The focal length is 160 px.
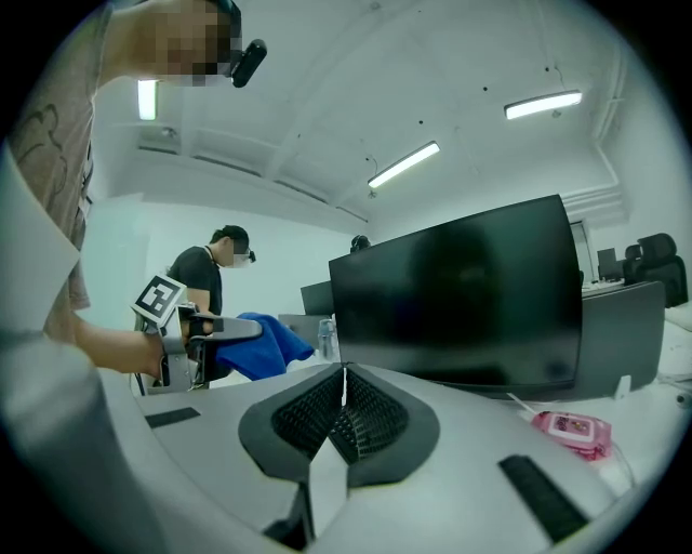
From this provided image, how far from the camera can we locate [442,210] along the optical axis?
2.913 metres

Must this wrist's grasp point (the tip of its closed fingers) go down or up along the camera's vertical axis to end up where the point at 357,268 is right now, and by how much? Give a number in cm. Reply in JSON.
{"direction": "up", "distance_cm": 8.6}

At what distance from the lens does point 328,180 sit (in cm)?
301.1

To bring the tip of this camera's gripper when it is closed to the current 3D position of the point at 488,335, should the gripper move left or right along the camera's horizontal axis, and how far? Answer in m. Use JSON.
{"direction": "right", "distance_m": 0.285}

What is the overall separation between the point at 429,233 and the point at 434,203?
349.7 centimetres

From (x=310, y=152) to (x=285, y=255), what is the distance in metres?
1.811

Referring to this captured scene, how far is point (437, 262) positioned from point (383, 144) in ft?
9.571

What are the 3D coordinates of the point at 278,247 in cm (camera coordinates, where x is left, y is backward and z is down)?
(104.5, -238.3, -51.0)

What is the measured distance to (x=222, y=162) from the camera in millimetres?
2000

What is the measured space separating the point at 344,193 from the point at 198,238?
2.701 metres

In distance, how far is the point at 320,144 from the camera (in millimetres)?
2160

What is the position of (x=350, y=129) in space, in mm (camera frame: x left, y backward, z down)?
(-69, -1923, -2258)

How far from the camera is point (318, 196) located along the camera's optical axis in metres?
3.257

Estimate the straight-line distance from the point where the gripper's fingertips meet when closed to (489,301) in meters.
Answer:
0.317

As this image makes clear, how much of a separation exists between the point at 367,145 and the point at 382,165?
53.7cm

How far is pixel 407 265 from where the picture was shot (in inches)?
14.56

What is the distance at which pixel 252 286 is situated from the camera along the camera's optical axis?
1985 millimetres

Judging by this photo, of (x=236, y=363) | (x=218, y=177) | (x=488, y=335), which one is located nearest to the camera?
(x=236, y=363)

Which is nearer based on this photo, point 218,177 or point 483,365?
point 483,365

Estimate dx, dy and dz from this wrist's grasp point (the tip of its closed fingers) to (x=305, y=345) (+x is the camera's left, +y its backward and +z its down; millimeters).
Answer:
(69, -182, 69)

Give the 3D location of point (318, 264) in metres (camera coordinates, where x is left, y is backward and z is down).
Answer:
(0.488, -2.824, -0.276)

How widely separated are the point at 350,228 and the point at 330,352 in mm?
3476

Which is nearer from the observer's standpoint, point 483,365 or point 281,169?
point 483,365

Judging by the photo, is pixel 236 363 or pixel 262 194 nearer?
pixel 236 363

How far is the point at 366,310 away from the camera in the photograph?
17.83 inches

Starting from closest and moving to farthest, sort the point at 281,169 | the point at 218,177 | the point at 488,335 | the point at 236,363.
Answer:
the point at 236,363, the point at 488,335, the point at 218,177, the point at 281,169

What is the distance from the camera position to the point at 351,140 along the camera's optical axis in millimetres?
2118
